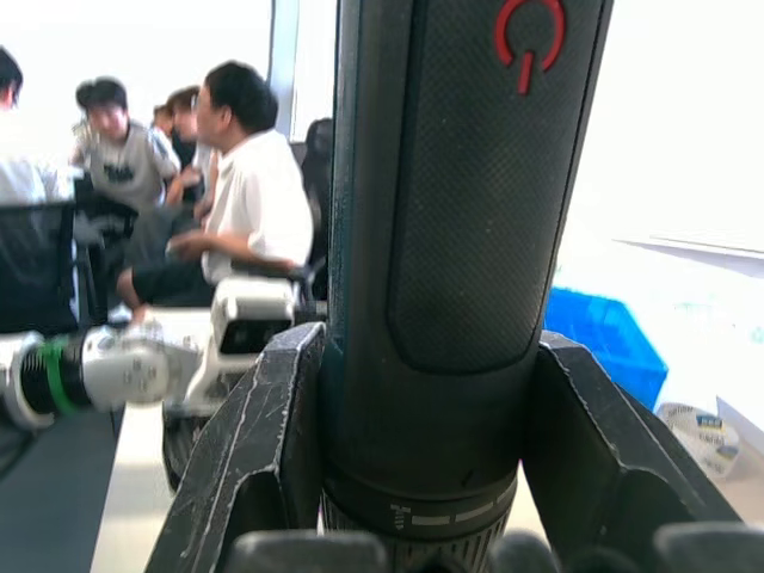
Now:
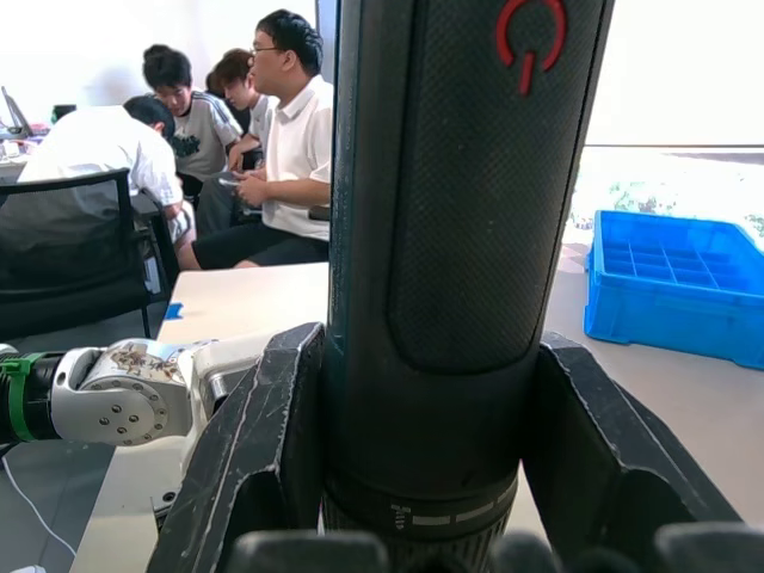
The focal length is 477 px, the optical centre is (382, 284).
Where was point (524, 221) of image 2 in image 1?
on the gripper
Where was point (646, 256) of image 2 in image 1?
[558, 325]
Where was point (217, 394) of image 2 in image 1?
hidden
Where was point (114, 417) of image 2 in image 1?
moved
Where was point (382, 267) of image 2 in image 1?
on the gripper
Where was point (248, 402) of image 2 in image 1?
on the gripper
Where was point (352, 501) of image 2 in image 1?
on the gripper
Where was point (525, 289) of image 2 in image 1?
on the gripper
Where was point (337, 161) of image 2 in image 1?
on the gripper
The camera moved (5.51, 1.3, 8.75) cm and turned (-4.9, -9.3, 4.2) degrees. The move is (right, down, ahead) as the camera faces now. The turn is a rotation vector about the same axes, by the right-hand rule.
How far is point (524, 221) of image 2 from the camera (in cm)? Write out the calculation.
Same point in image 1: it moves with the camera, so can't triangulate
Depth by eye ~ 6.1 cm
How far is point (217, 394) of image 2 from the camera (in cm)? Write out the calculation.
Same point in image 1: hidden, so can't triangulate
Depth by eye ~ 19.7 cm
